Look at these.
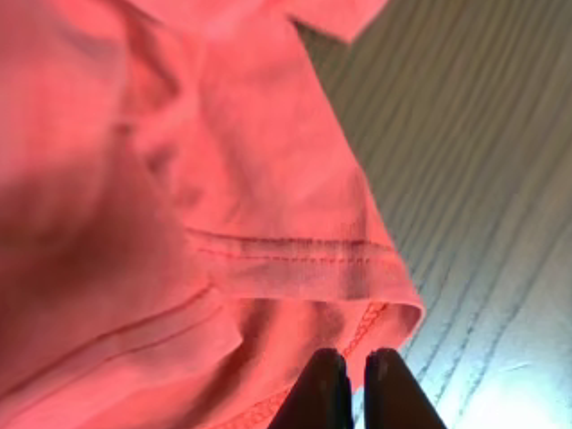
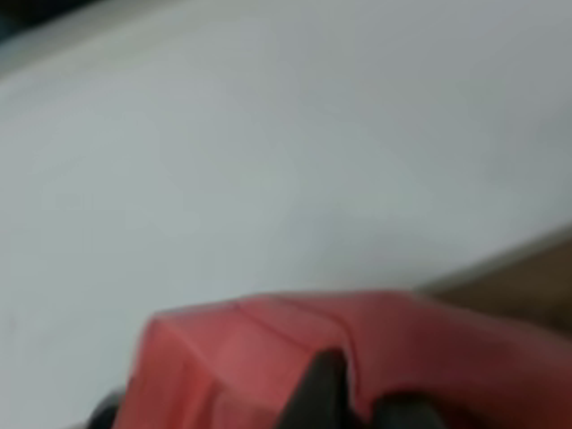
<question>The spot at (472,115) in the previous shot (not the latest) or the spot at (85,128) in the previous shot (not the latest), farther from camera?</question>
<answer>The spot at (472,115) in the previous shot (not the latest).</answer>
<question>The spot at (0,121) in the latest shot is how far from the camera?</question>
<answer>45.3 cm.</answer>
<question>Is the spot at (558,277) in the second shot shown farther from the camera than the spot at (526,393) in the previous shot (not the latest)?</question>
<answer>Yes.</answer>
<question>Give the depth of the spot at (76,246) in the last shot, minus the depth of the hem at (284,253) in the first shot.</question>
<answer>35.3 cm.</answer>
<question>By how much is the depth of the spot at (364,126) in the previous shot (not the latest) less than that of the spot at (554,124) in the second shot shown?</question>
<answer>30.8 cm.</answer>
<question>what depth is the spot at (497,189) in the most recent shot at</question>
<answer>54.2 cm.</answer>
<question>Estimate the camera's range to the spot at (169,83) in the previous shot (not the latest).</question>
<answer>17.2 cm.</answer>
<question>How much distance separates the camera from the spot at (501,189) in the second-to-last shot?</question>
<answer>20.3 cm.</answer>
